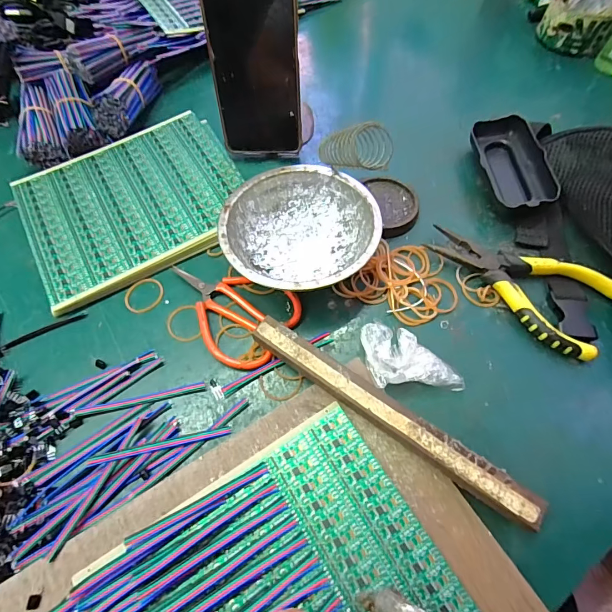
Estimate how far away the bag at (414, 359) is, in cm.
28.7
